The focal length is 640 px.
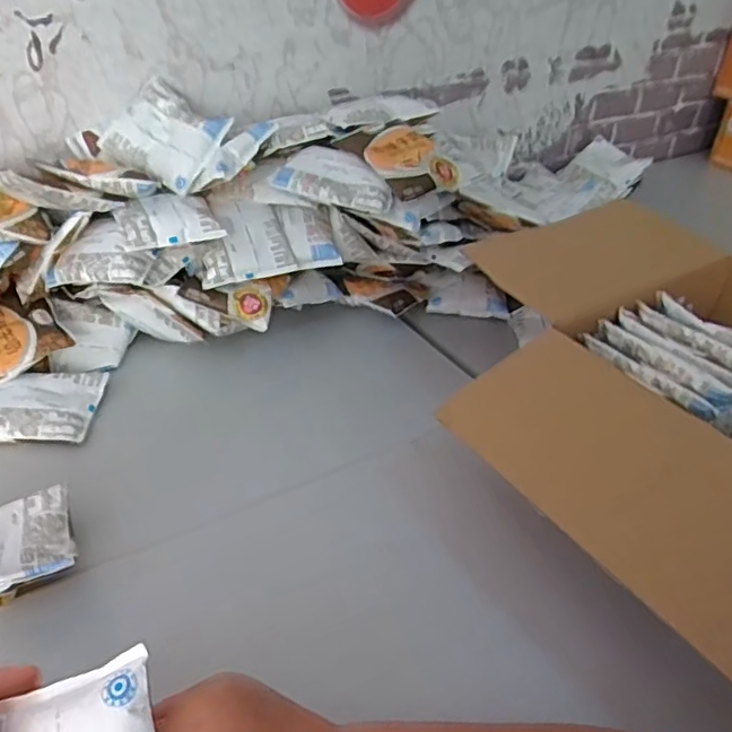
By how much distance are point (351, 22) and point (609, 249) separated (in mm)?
423

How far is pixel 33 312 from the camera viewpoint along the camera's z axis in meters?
0.636

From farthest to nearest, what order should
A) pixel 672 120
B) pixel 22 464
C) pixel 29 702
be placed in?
pixel 672 120, pixel 22 464, pixel 29 702

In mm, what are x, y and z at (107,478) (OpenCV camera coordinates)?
(-227, 99, 547)

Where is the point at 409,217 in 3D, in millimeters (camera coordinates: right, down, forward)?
(44, -152, 668)

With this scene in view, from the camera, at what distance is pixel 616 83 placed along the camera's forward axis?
1.092m

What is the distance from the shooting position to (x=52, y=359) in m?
0.648

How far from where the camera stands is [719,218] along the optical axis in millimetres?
1284

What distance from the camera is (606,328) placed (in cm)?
58.7

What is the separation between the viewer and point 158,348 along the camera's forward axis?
69.6cm

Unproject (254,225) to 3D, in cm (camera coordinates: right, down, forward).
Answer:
(-11.8, -14.8, 67.8)

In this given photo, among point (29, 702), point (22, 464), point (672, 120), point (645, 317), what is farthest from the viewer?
point (672, 120)

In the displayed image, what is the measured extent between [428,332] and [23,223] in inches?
17.49

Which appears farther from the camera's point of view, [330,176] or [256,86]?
[256,86]

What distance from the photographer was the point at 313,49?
0.785m

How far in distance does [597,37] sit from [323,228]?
0.634 metres

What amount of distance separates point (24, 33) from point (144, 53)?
4.53 inches

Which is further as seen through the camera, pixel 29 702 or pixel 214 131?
pixel 214 131

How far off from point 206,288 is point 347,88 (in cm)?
35.3

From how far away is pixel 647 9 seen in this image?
1.052 metres

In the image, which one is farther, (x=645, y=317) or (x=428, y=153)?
(x=428, y=153)

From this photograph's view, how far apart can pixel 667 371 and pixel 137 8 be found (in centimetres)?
61.8

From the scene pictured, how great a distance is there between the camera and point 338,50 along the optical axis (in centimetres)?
80.2
